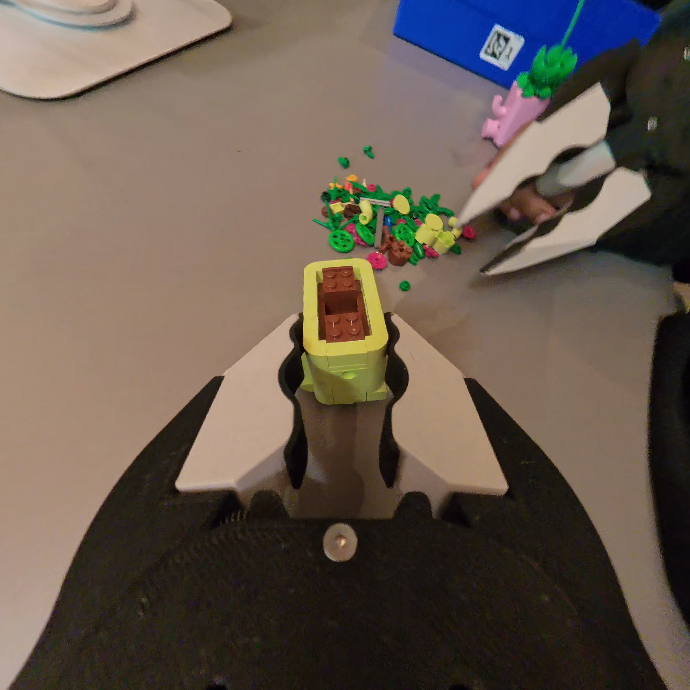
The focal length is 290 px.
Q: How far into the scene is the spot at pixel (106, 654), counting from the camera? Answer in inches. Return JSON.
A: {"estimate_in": 1.5}
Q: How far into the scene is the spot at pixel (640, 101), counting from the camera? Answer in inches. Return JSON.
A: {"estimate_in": 6.1}
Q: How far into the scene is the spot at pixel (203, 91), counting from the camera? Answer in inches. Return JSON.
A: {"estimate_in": 9.5}
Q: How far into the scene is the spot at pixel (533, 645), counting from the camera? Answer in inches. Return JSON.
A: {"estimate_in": 1.6}
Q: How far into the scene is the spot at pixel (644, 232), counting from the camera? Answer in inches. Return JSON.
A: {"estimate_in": 10.5}
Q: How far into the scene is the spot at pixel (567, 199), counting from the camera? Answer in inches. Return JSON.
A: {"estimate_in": 8.5}
